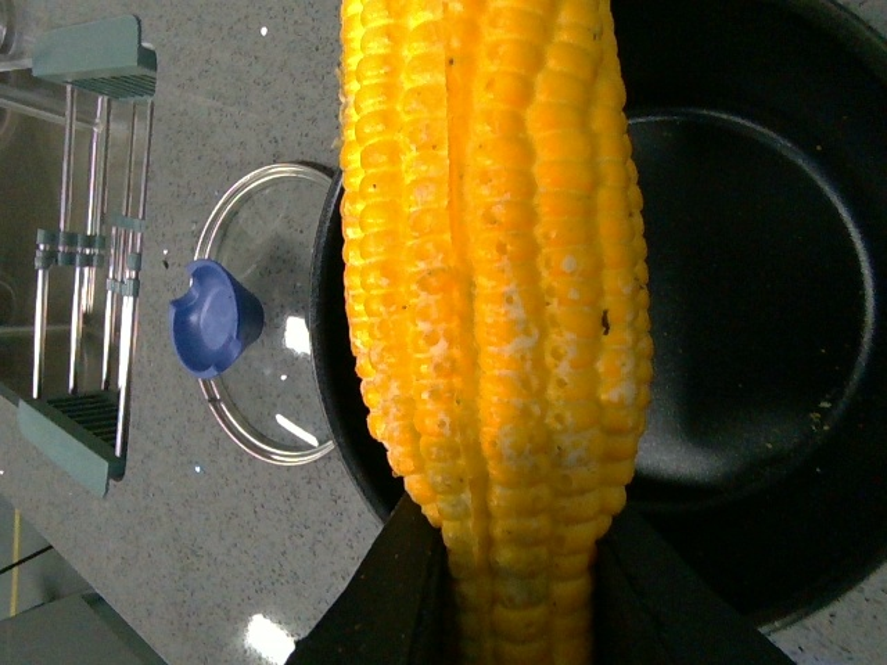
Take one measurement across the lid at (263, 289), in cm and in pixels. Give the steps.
True span ≈ 16.6 cm
Opposite edges: (263, 168), (264, 459)
Span in pixels = √((264 − 263)² + (459 − 168)²) = 291 px
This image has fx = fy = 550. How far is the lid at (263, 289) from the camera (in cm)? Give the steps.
Depth = focal length × true span ÷ span in pixels = 550 × 16.6 ÷ 291 = 31.4 cm
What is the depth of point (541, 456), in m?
0.07
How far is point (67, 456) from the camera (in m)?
0.46
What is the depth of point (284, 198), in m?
0.30
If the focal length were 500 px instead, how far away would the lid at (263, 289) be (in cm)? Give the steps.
Depth = focal length × true span ÷ span in pixels = 500 × 16.6 ÷ 291 = 28.5 cm
